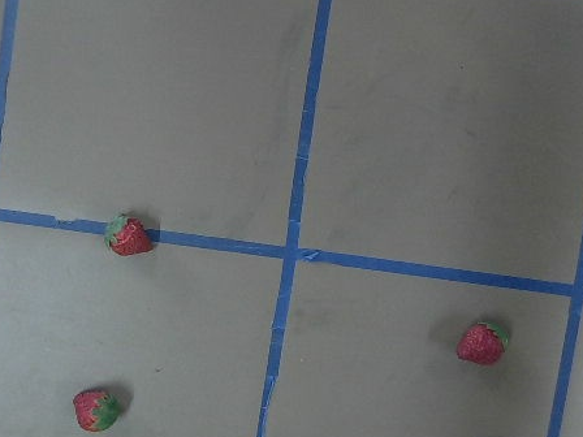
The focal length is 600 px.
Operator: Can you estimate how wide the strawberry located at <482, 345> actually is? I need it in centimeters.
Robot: 3.2 centimeters
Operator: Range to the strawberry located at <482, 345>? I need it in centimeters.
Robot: 46.5 centimeters
